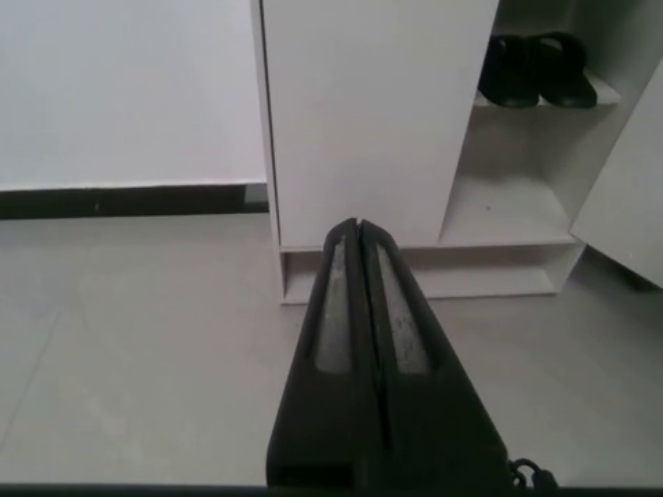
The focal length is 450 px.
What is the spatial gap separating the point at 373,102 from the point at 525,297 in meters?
0.521

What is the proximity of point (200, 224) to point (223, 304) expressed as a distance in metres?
0.227

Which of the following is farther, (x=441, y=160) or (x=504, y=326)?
(x=504, y=326)

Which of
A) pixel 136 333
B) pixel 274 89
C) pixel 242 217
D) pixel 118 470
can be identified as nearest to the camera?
pixel 274 89

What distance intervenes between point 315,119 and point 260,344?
40.2 centimetres

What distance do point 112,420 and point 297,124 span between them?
527 mm

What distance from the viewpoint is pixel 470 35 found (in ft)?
1.696

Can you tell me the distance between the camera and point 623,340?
0.811 meters

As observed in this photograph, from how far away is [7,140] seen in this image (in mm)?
868

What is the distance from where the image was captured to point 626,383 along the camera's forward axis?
2.479 feet

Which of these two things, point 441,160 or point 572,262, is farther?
point 572,262

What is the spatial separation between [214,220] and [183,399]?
1.343ft

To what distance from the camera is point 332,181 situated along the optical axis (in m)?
0.636

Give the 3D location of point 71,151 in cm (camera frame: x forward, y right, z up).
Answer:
(89.3, -52.1, 19.5)

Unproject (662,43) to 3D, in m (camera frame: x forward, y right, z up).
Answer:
(0.579, 0.417, 0.259)

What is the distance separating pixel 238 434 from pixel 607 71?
0.790m

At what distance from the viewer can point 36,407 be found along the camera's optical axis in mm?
695

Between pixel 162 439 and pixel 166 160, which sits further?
pixel 166 160

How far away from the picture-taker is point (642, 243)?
0.691 meters

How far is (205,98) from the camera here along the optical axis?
0.841 meters

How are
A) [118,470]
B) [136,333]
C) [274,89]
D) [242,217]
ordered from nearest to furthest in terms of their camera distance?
1. [274,89]
2. [118,470]
3. [136,333]
4. [242,217]

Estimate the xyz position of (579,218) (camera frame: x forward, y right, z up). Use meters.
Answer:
(0.751, 0.407, 0.049)

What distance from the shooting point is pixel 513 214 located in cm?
81.7
